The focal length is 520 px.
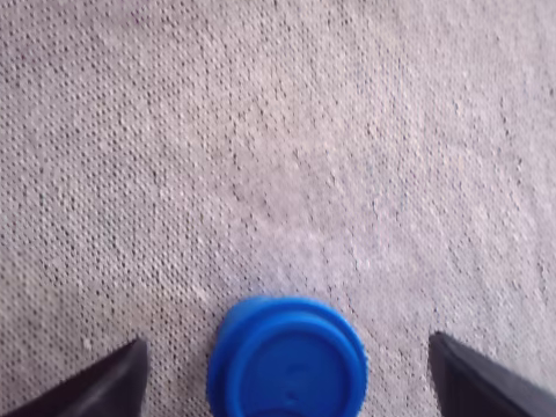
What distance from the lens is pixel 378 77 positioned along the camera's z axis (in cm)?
15.5

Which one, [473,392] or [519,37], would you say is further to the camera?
[519,37]

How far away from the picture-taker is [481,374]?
0.342ft

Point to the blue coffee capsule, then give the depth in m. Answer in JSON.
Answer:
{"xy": [287, 378], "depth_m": 0.110}

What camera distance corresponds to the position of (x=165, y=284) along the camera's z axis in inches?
5.62

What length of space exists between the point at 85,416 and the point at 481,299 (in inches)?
4.81

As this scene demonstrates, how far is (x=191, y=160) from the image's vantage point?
0.470 feet

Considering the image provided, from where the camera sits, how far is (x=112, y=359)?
11.5cm

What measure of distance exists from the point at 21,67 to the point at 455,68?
4.77 inches

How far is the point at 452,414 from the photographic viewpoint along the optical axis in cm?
11.6

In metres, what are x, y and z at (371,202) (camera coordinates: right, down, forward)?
(0.028, -0.002, 0.156)

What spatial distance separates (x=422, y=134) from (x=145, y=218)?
85 millimetres

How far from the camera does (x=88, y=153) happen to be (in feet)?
0.448

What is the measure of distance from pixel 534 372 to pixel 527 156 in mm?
70

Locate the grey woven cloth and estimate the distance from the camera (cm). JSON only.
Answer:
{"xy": [262, 126], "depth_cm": 14.8}

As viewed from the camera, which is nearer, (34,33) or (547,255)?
(34,33)

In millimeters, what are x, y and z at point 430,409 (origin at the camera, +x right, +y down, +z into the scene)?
(48, 63, 164)

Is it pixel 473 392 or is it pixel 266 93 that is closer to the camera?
pixel 473 392

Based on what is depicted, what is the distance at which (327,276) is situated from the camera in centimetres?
15.4
